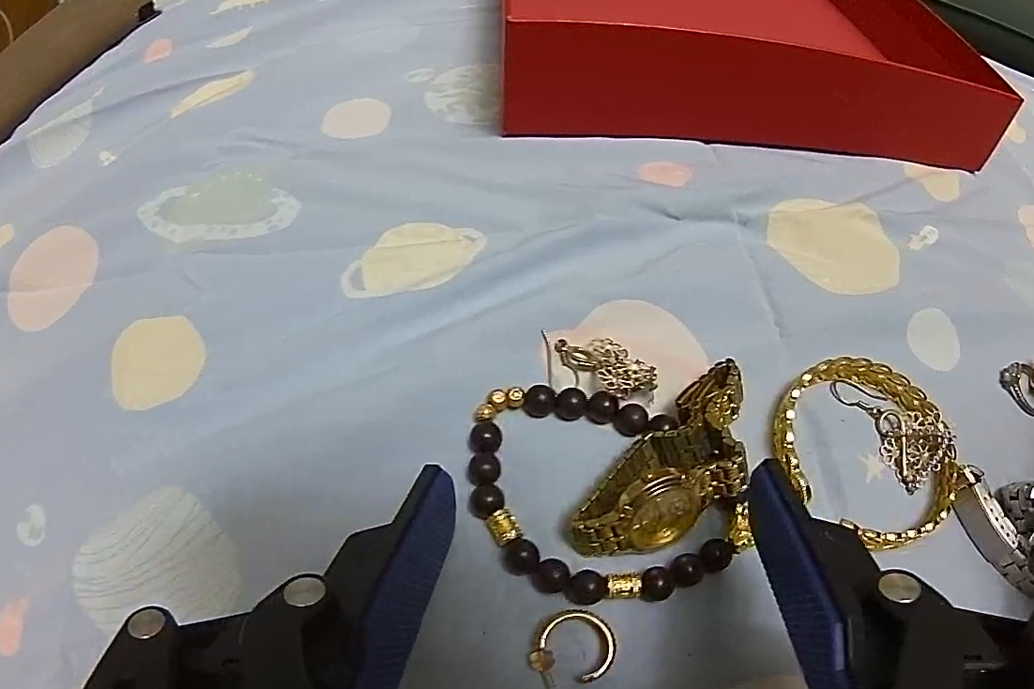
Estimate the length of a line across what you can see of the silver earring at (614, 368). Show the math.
Real span ≈ 3.0 cm
Edges: (557, 340), (655, 388)
Apparent span = √((655 − 557)² + (388 − 340)²) = 109 px
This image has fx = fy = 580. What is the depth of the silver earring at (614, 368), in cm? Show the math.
Distance from the camera = focal length × real span / apparent span = 580 × 3.0 / 109 = 16.0 cm
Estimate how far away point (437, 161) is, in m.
0.200
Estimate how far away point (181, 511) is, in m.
0.114
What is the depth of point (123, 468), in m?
0.116
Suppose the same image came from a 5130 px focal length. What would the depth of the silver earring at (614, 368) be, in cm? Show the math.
Distance from the camera = focal length × real span / apparent span = 5130 × 3.0 / 109 = 141.2 cm
